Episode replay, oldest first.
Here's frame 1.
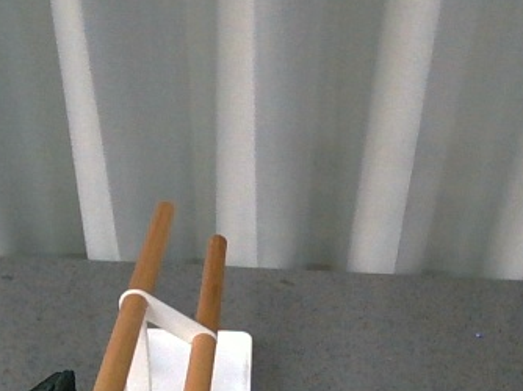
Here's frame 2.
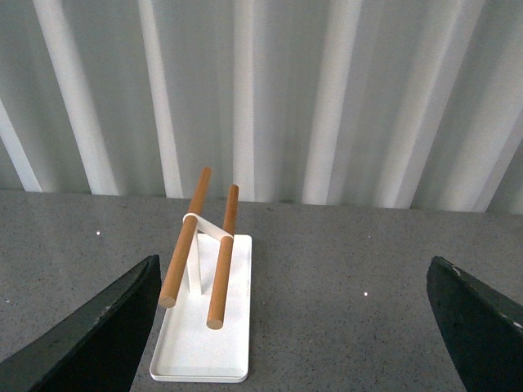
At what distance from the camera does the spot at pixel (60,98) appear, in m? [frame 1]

0.623 m

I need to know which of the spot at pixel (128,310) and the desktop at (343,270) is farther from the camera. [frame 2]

the desktop at (343,270)

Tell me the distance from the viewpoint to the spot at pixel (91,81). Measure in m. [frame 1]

0.572 m

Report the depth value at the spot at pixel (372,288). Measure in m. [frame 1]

0.649 m

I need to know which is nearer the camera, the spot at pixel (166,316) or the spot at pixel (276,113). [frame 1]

the spot at pixel (166,316)

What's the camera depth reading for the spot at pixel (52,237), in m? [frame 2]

0.556 m

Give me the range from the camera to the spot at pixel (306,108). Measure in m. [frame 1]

0.609 m

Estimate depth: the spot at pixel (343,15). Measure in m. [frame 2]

0.485 m

